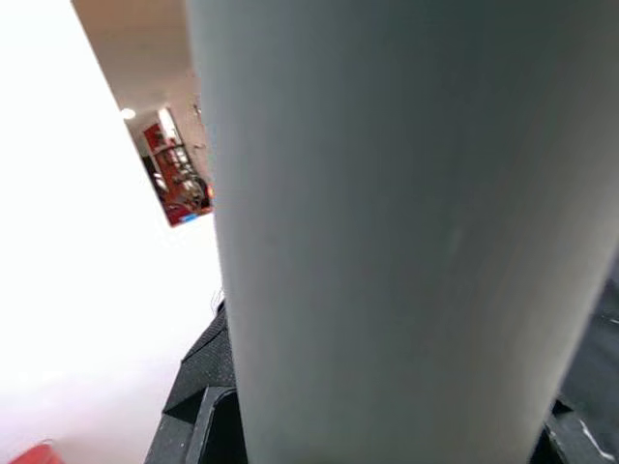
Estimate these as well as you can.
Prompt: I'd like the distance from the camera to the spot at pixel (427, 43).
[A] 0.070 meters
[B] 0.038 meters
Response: B

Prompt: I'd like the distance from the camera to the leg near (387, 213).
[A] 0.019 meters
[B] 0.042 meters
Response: B

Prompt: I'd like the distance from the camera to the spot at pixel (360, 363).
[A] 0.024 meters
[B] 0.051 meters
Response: B

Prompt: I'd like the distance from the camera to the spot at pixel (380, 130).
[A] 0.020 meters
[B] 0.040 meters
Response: B

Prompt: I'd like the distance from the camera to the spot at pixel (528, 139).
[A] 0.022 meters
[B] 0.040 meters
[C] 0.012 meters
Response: B

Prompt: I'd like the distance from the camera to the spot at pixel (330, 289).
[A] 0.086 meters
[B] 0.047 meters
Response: B

